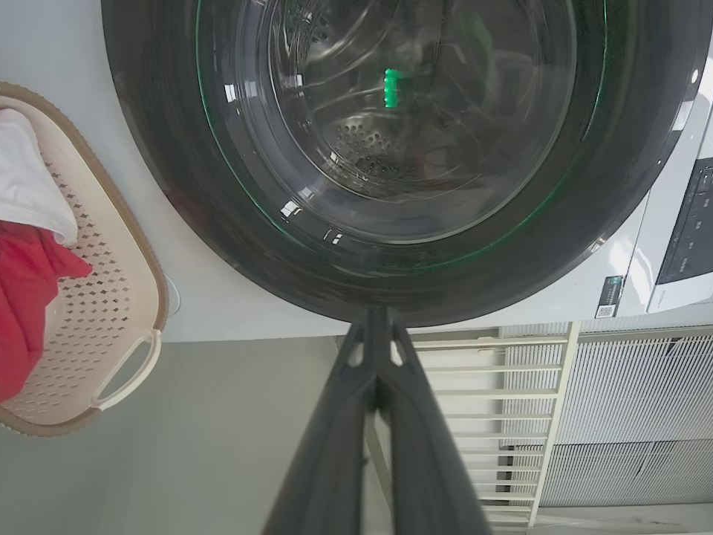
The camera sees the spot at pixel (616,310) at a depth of 462 millimetres.
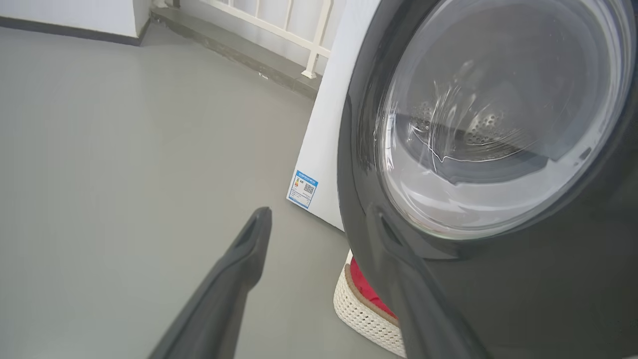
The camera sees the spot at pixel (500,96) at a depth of 466 millimetres.
